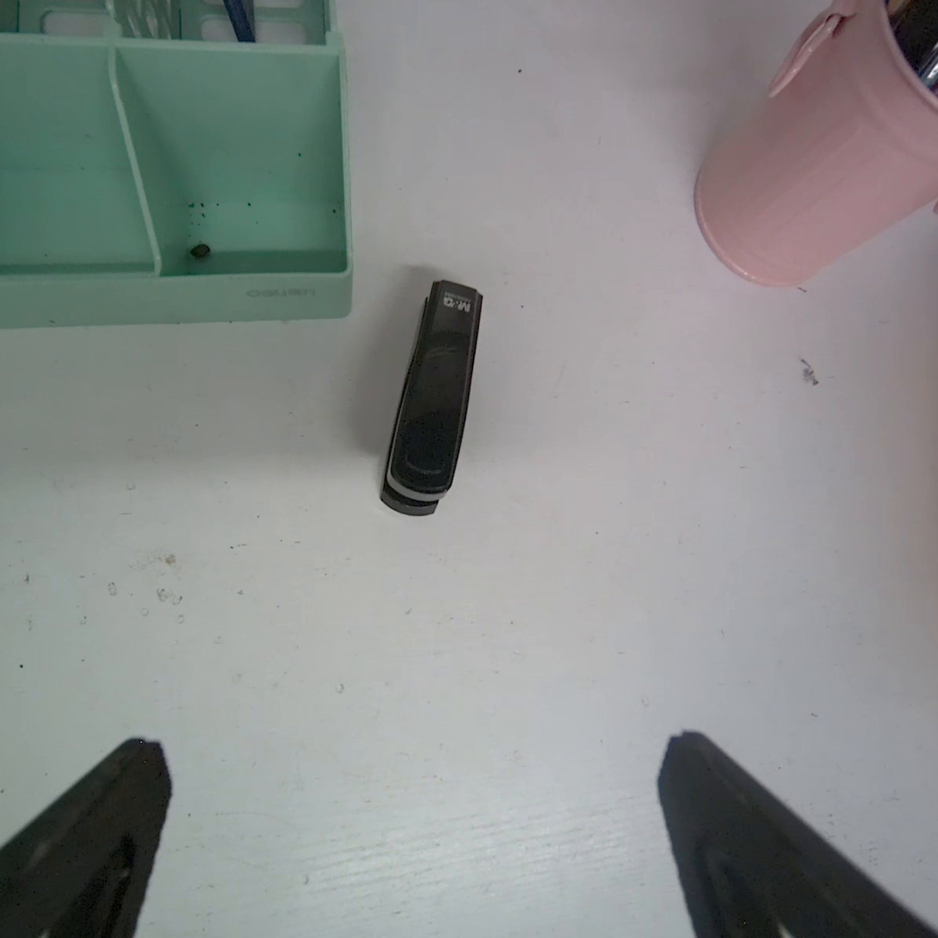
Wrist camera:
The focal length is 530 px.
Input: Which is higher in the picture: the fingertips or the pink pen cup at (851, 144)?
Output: the pink pen cup at (851, 144)
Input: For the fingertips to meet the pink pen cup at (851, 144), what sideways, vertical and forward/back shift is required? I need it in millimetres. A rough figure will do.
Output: right by 192 mm; up by 101 mm; forward by 205 mm
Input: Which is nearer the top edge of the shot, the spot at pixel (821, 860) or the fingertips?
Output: the fingertips
